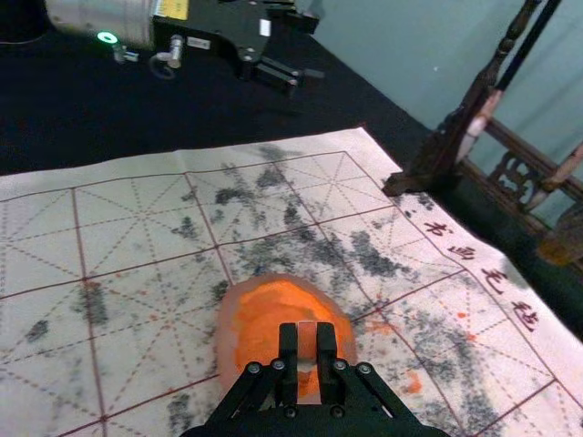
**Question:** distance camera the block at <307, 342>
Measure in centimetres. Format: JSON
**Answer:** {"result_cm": 15}

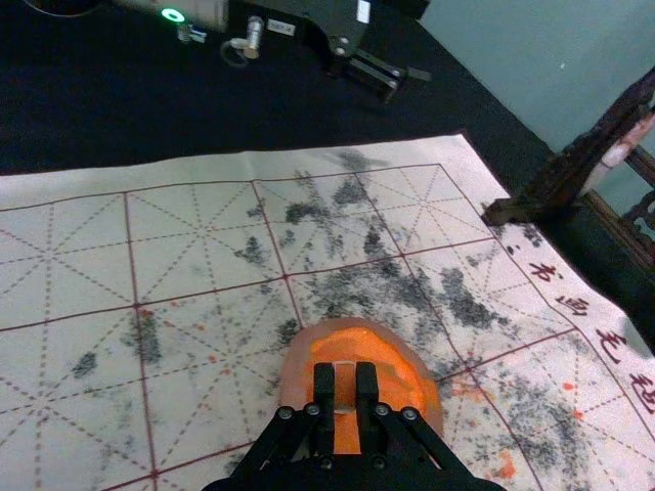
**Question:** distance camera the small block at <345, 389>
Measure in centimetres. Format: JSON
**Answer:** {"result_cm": 15}

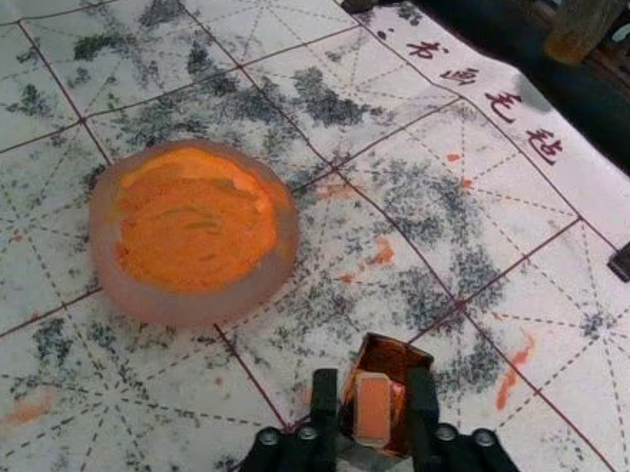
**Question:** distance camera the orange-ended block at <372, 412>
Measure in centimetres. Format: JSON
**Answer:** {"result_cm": 15}

